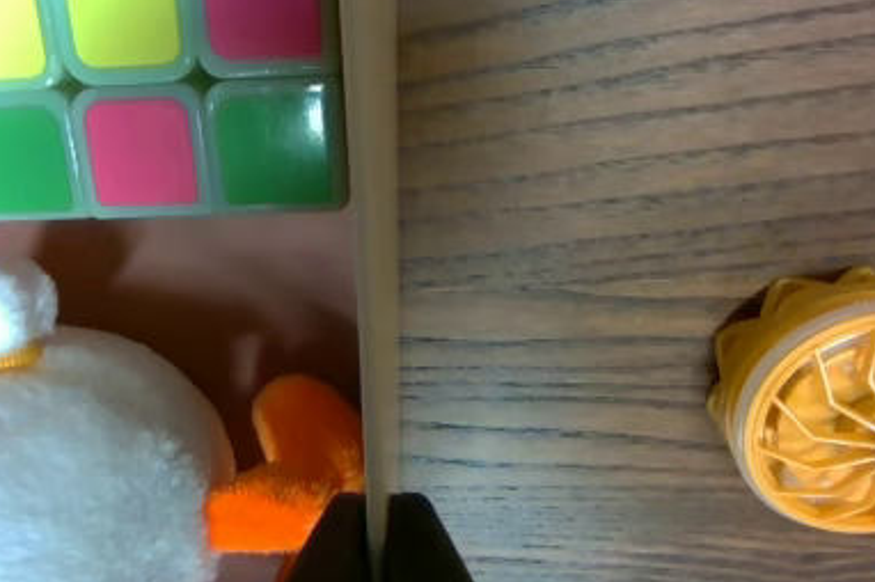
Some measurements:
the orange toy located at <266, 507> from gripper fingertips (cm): 5.5
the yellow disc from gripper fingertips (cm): 10.5
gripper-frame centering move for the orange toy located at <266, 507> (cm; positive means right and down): [-2.0, 3.2]
